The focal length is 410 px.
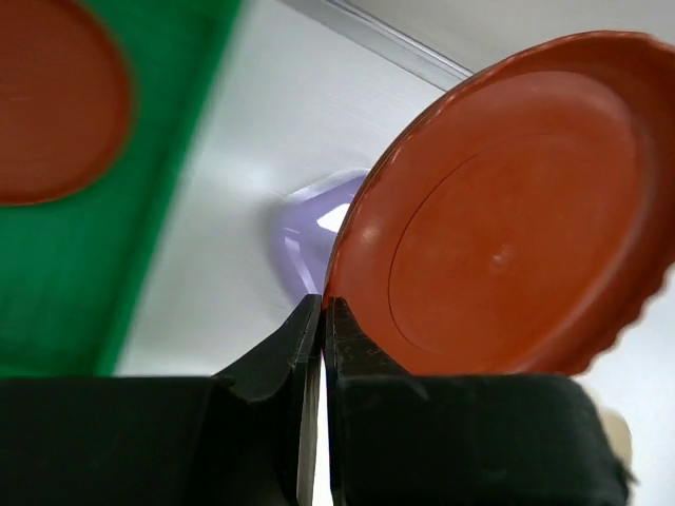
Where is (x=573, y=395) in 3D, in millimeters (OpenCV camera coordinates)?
(19, 11, 33)

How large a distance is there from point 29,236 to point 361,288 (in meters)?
0.312

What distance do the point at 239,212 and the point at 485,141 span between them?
27.2cm

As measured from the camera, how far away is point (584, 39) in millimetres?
136

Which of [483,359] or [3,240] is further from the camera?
[3,240]

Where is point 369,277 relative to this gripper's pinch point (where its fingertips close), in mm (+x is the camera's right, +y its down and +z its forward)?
(16, -9, 1)

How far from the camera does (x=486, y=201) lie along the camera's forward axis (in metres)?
0.162

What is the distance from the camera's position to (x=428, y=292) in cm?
16.8

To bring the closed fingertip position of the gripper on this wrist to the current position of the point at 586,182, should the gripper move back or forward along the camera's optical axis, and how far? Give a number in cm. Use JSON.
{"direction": "forward", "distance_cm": 2.2}

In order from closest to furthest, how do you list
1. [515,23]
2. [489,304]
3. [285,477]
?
[285,477]
[489,304]
[515,23]

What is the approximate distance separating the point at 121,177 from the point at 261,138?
4.91 inches

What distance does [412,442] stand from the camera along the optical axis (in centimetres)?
3.0

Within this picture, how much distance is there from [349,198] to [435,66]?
17.7 centimetres

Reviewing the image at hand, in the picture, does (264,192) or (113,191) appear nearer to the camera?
(113,191)

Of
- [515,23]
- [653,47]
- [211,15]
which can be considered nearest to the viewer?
[653,47]

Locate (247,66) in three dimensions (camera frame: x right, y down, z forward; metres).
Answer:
(-0.086, -0.177, 0.378)

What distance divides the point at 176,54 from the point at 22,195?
0.562 feet

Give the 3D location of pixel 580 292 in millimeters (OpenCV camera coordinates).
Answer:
(116, 16, 198)

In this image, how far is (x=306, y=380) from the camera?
0.089 metres

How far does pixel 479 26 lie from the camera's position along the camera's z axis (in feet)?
1.389

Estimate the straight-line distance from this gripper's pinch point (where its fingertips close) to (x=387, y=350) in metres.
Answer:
0.038

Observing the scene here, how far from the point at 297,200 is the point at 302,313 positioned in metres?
0.285

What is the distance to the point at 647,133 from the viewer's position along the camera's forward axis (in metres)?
0.167

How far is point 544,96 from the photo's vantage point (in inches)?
5.78

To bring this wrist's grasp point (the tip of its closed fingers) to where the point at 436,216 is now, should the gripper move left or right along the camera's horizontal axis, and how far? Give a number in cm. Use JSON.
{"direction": "right", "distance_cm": 4.2}

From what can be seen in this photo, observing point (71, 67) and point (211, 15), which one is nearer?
point (71, 67)

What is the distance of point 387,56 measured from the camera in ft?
1.390
